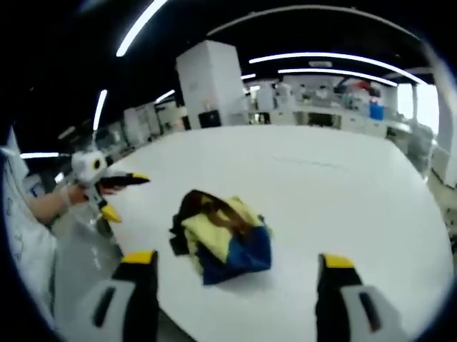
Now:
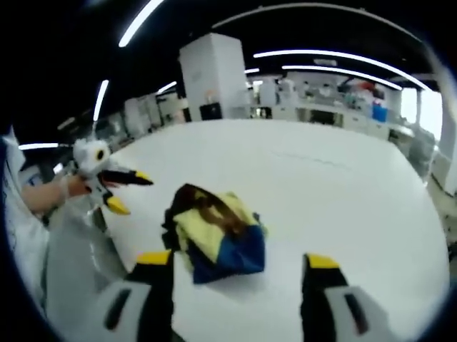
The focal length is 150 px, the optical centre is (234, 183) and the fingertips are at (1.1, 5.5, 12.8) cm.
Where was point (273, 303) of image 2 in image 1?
[281, 301]
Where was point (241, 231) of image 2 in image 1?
[247, 232]
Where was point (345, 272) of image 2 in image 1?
[360, 271]
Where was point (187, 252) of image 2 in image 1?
[196, 254]
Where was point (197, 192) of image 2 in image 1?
[203, 198]
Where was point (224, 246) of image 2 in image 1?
[233, 246]
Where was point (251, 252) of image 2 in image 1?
[258, 251]
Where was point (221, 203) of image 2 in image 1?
[227, 207]
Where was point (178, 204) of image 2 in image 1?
[186, 210]
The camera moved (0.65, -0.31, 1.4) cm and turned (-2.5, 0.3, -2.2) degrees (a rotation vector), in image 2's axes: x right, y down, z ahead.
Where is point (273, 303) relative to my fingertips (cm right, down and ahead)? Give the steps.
In image 1: (281, 301)
Lens distortion: too large to triangulate
Depth ~ 14.6 cm
Right of the camera ~ 5.1 cm
Down from the camera ~ 16.1 cm
From the fingertips = (right, down, depth) - fingertips = (5.1, 16.1, 14.6) - (1.1, 5.5, 12.8) = (4.0, 10.6, 1.8) cm
Would the fingertips close on that exact spot? no
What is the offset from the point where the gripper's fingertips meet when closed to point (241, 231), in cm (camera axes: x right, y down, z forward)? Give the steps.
In image 1: (247, 232)
Lens distortion: small
Without the rotation = (247, 232) rotated by (2.5, -0.3, 2.2) degrees = (244, 225)
Disparity in y = 225 - 231 = -6 px, too small to triangulate
Depth ~ 20.7 cm
Right of the camera ~ 1.0 cm
Down from the camera ~ 6.9 cm
From the fingertips = (right, down, depth) - fingertips = (1.0, 6.9, 20.7) - (1.1, 5.5, 12.8) = (-0.1, 1.4, 7.9) cm
Would the fingertips close on that exact spot? no
